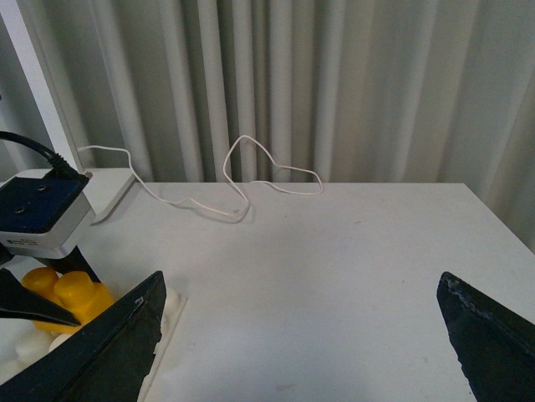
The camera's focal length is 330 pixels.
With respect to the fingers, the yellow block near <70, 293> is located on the left.
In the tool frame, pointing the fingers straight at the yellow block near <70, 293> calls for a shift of 0.163 m left and 0.120 m down.
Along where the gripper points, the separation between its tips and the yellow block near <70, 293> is 0.113 m.
